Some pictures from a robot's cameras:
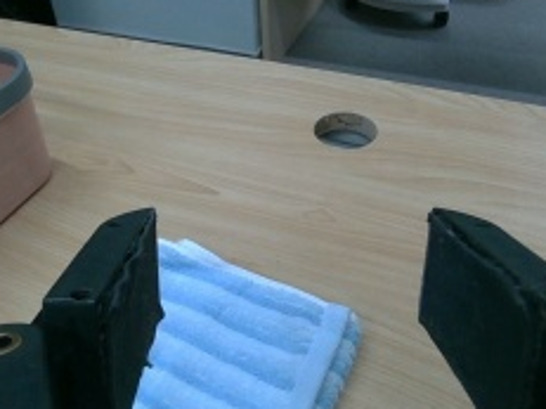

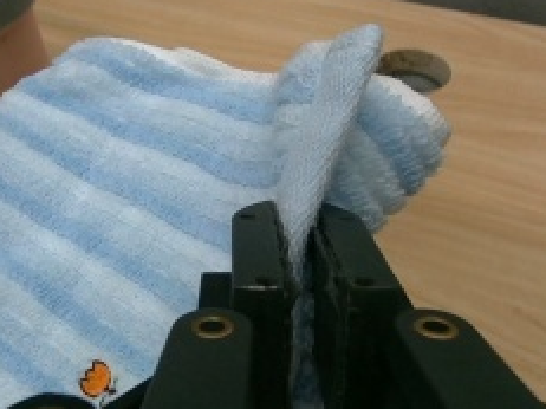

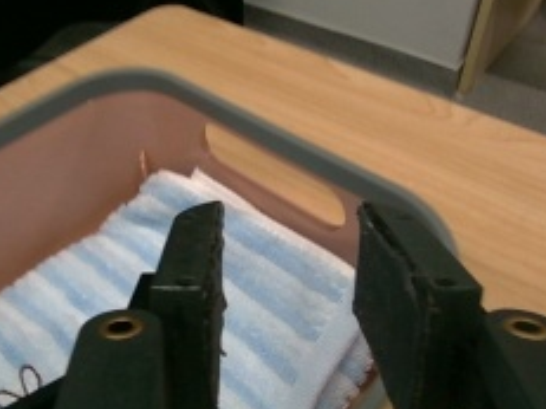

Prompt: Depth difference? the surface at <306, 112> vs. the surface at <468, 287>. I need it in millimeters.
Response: 293

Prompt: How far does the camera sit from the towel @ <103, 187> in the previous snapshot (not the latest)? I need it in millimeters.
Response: 159

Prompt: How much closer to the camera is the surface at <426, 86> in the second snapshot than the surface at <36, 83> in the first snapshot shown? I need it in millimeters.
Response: 151

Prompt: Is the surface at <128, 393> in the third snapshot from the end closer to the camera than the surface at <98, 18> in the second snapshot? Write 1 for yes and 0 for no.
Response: 1

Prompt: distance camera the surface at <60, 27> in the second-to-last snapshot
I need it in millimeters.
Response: 395

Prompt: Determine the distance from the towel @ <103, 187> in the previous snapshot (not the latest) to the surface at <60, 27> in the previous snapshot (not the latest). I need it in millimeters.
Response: 294

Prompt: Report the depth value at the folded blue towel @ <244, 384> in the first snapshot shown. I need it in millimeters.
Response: 243

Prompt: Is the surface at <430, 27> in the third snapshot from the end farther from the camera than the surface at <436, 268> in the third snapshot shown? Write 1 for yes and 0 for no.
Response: 1

